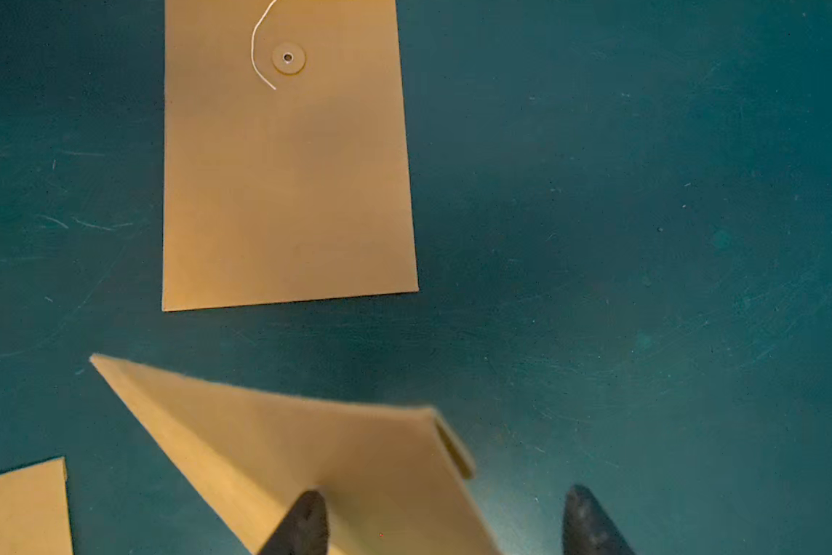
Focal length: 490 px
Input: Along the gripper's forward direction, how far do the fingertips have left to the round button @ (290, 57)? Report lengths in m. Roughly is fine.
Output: 0.32 m.
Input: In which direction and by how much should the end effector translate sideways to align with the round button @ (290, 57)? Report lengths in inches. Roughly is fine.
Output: Maybe 5 in left.
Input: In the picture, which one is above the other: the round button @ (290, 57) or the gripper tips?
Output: In the picture, the round button @ (290, 57) is above the gripper tips.
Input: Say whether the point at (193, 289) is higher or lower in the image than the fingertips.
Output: In the image, the point at (193, 289) appears higher than the fingertips.
